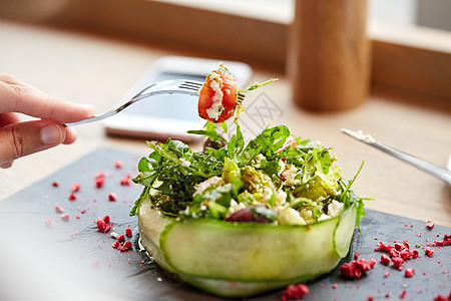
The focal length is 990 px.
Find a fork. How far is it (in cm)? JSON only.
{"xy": [155, 91], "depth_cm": 60.9}
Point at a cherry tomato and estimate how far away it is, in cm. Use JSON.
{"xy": [217, 96], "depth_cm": 56.6}
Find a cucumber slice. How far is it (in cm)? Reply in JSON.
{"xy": [245, 251], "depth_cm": 52.5}
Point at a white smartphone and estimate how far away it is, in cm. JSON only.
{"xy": [169, 105], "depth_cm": 79.3}
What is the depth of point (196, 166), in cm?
57.1
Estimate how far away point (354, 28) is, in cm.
78.2
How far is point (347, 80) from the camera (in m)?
0.799
